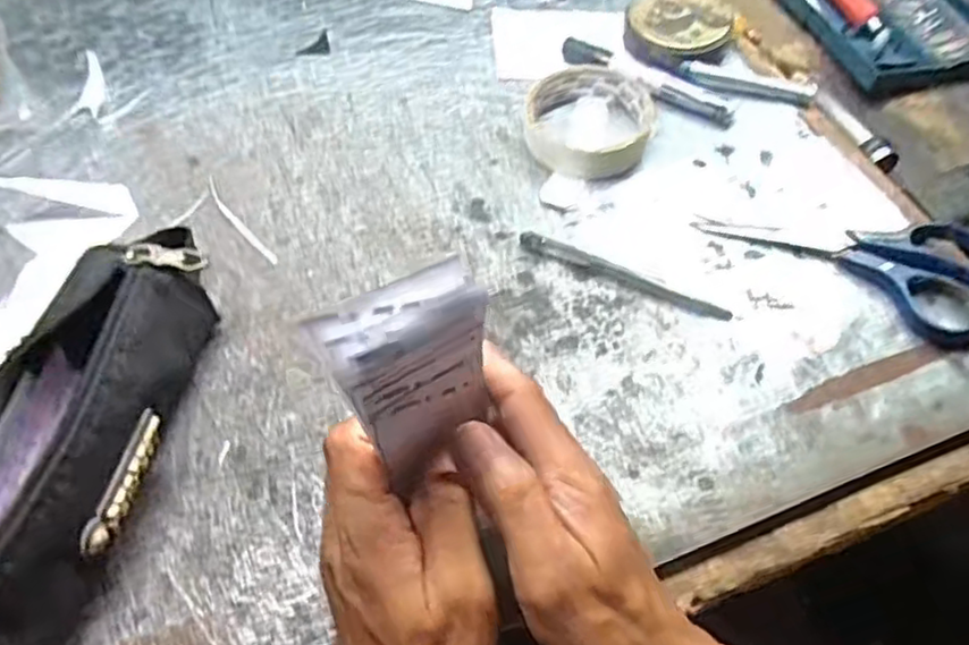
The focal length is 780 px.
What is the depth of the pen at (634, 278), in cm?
46.0
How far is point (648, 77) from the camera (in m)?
0.540
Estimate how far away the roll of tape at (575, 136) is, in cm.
51.8
